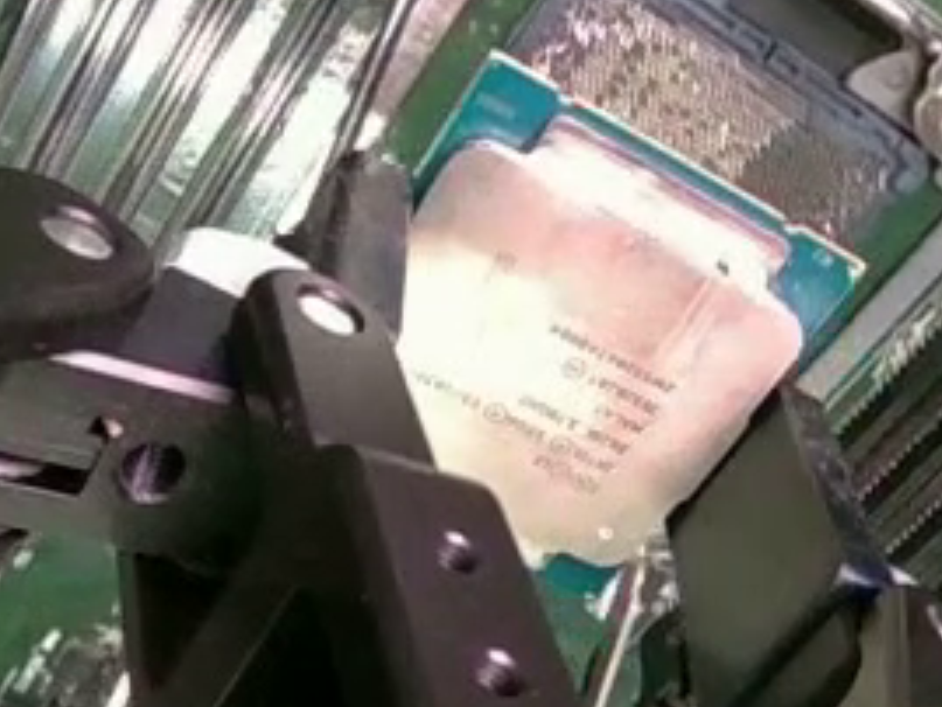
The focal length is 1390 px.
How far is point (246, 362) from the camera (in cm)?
11.0
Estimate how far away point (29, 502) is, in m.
0.105
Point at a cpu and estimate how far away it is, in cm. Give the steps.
Pixel: (586, 341)
Edge pixels: (410, 226), (740, 432)
Size in pixels = √((740 − 410)² + (432 − 226)²) = 389 px
Real size ≈ 4.4 cm
Distance from the camera = focal length × real size ÷ size in pixels = 1390 × 4.4 ÷ 389 = 15.7 cm
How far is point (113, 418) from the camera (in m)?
0.105
